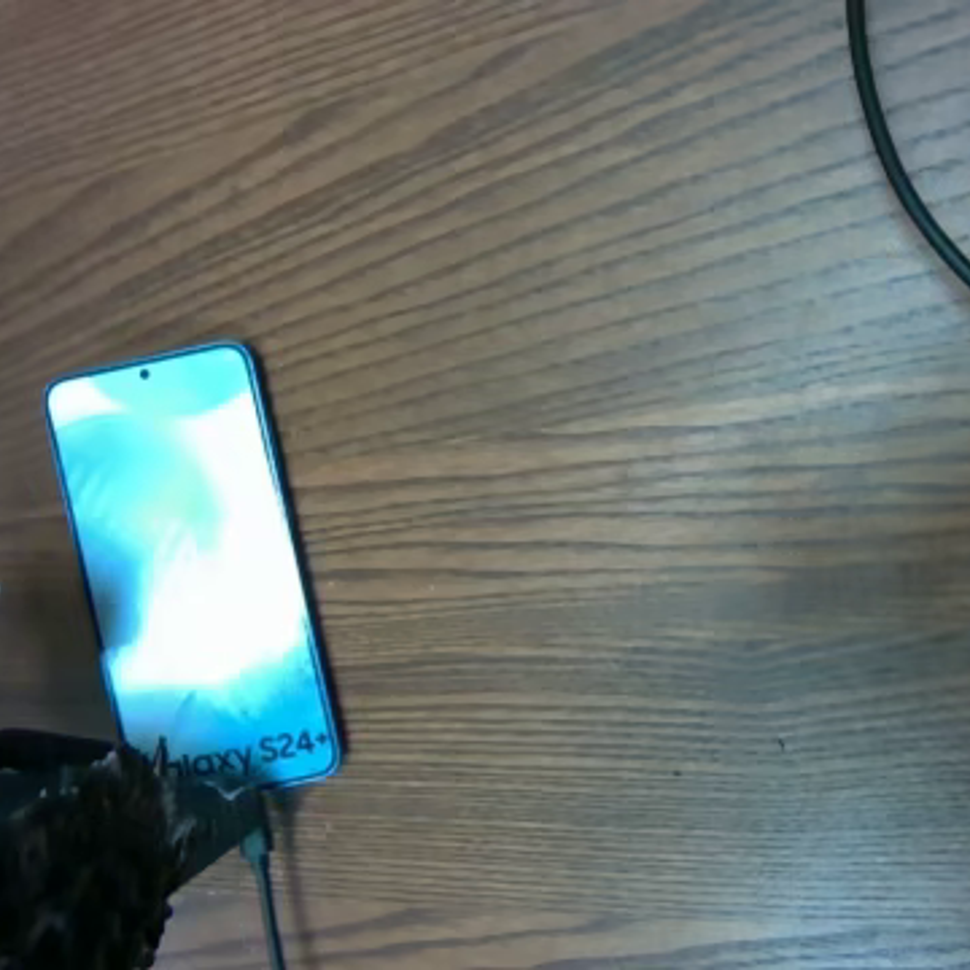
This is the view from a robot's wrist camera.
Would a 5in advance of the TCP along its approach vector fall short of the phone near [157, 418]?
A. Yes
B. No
A
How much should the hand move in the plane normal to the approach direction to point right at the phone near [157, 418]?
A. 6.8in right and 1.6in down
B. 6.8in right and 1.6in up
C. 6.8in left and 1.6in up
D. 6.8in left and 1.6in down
D
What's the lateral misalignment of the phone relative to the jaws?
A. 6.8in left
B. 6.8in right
A
